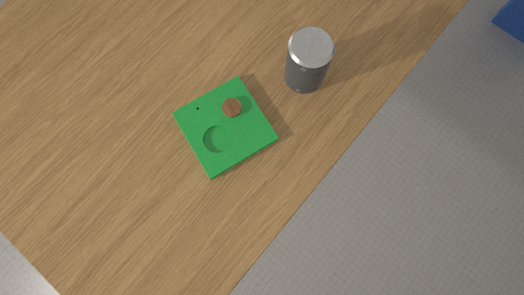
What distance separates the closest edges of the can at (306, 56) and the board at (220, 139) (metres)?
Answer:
0.069 m
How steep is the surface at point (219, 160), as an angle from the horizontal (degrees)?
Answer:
0°
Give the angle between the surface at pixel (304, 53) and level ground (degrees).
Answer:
0°
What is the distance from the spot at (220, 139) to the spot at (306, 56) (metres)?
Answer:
0.205 m
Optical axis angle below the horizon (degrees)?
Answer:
76°
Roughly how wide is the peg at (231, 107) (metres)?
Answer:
0.035 m
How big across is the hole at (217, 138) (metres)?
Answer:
0.050 m
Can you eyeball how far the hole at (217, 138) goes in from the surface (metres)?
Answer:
0.007 m
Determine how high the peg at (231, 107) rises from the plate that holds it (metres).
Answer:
0.009 m
